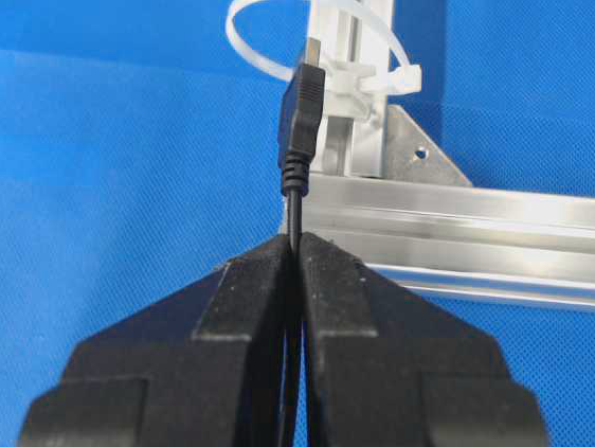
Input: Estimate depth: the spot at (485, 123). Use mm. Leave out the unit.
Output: 253
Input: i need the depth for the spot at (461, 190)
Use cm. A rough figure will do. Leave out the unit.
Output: 21
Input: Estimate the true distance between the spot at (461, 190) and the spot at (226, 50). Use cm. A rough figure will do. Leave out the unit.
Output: 11
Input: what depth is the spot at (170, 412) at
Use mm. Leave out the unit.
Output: 68
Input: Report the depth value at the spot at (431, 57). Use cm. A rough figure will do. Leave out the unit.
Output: 26
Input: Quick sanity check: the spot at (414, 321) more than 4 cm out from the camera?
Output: Yes
